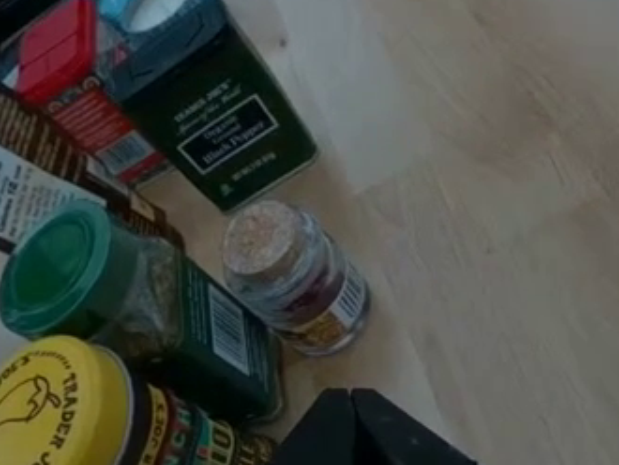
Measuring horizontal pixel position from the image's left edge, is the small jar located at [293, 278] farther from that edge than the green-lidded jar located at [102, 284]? yes
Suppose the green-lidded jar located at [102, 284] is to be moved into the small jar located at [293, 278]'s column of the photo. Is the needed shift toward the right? yes
